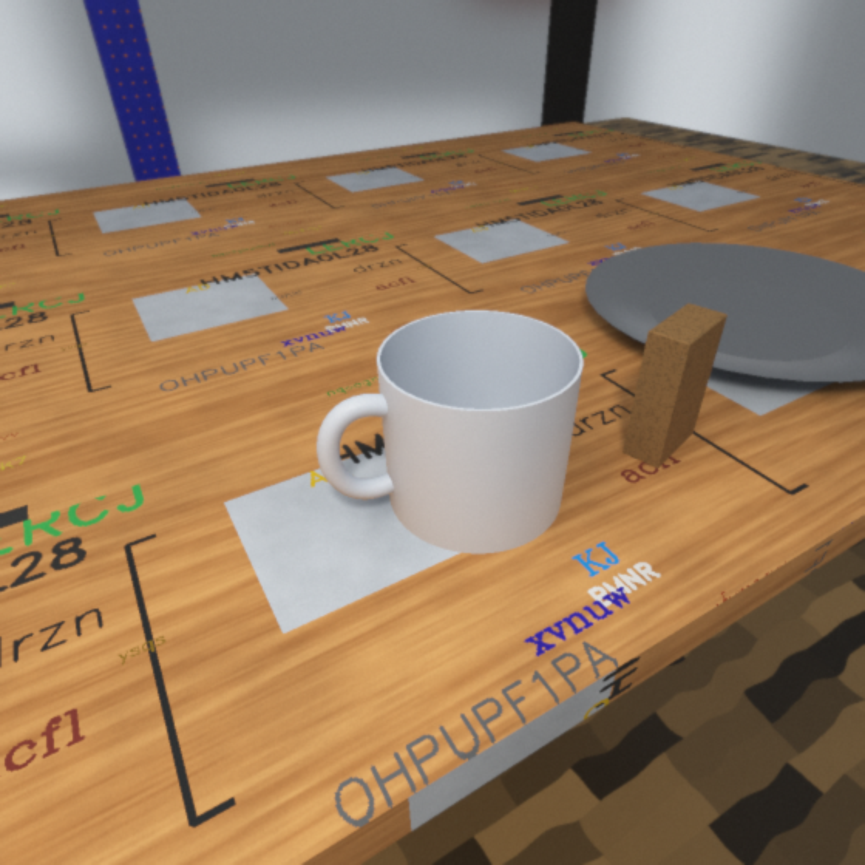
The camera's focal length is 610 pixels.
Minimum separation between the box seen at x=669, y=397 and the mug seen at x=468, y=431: 4.4 centimetres
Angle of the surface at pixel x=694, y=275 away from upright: 75°
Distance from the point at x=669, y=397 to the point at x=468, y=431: 12.3 centimetres
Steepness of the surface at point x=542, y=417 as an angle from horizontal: 90°
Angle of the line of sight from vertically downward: 54°
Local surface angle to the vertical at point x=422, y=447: 1°
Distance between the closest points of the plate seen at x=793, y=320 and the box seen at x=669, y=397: 4.6 centimetres
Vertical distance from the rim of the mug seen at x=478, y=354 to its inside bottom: 7.3 centimetres
